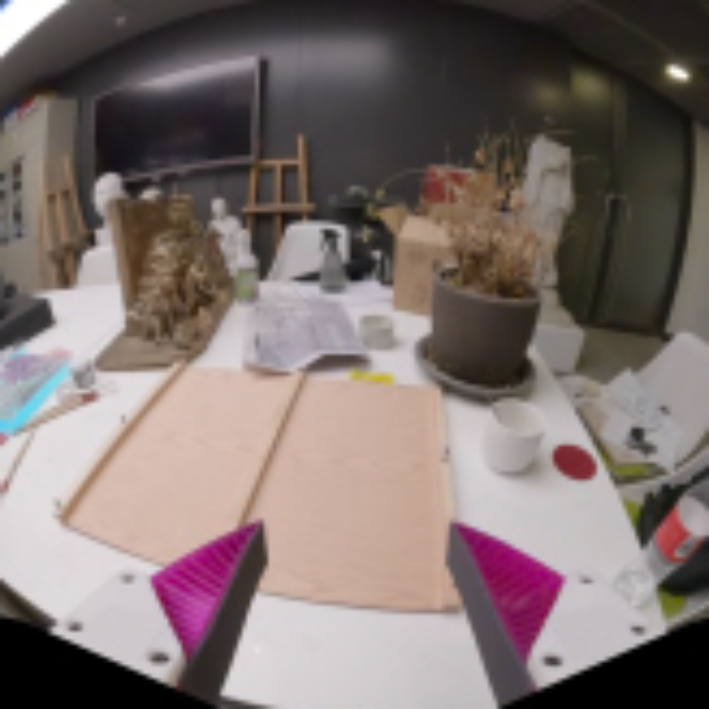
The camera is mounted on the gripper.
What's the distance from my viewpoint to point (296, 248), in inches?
Roughly 82.3 in
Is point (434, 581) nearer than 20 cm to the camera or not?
No
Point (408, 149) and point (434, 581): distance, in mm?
Roughly 2702 mm
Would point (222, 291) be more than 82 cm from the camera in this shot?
Yes
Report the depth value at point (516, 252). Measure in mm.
Roughly 692 mm
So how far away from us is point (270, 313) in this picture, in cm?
Roughly 103.8 cm
